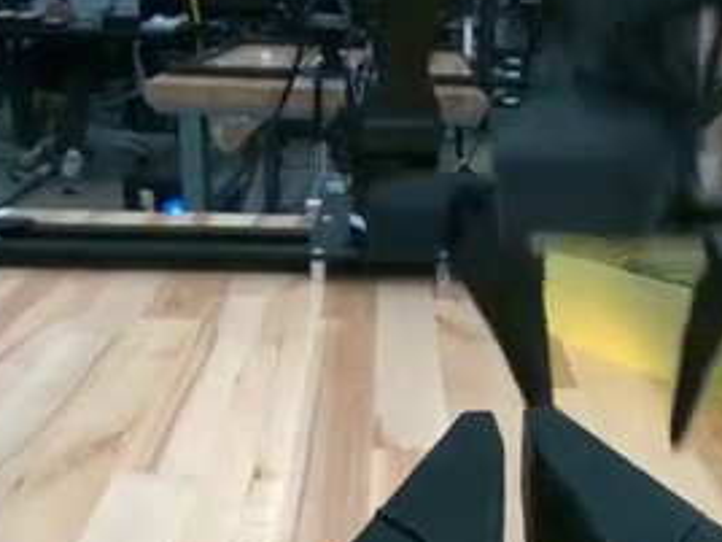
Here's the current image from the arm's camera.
From this vantage point, how far off is pixel (x=284, y=527) (cm)? 41.6 cm.
From this vantage point, how far off is pixel (x=195, y=141) (cm)? 214.0 cm.
From this vantage point, how far off is pixel (x=507, y=408) (cm)? 53.1 cm.
From this vantage point, how far off is pixel (x=351, y=324) (cm)? 65.5 cm.
From this vantage point, how far off is pixel (x=462, y=84) (cm)? 202.6 cm.
From this vantage point, how far off is pixel (x=397, y=424) (cm)? 51.3 cm.
What's the distance to pixel (x=615, y=149) from the camera position (cm)? 25.0 cm.
